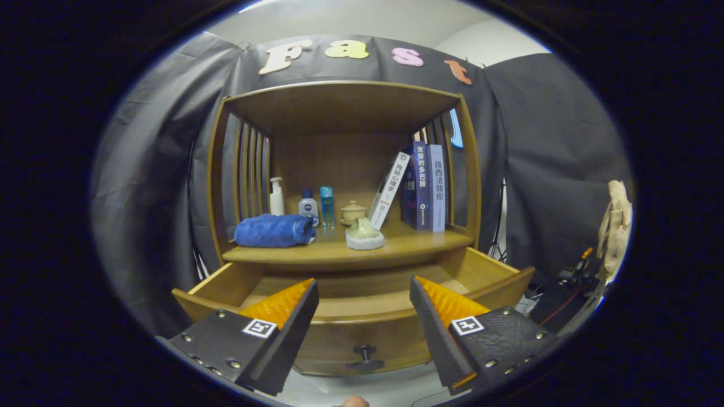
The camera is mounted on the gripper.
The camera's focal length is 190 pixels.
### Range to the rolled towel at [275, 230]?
0.344 metres

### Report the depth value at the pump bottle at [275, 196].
0.527 metres

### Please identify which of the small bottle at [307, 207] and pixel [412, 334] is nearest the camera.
Pixel [412, 334]

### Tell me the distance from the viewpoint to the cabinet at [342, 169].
0.640 metres

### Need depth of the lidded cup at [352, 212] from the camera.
0.548 metres

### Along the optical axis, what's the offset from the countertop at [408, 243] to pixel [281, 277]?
0.061 metres

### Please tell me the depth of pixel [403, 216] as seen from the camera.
0.622 metres

